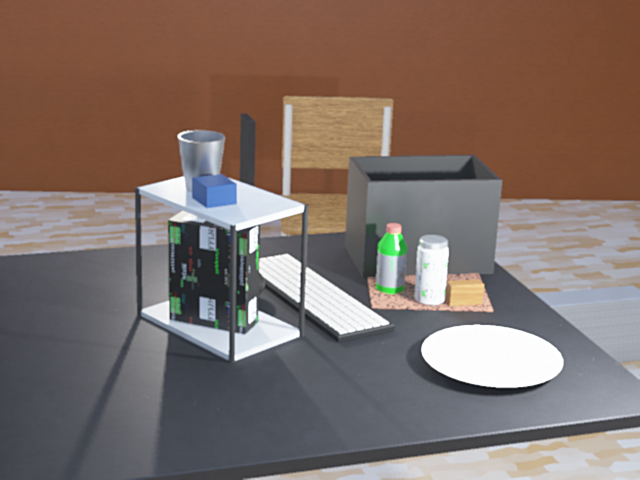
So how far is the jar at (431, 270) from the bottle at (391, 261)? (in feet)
0.3 feet.

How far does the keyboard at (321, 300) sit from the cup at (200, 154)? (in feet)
1.4 feet.

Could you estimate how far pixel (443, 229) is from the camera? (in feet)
8.4 feet.

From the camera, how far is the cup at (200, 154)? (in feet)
7.1 feet.

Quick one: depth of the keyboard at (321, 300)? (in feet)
7.8 feet.

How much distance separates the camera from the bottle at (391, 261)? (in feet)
8.0 feet.

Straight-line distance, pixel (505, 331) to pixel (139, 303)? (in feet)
2.4 feet.

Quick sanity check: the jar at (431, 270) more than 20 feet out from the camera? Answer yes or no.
No.

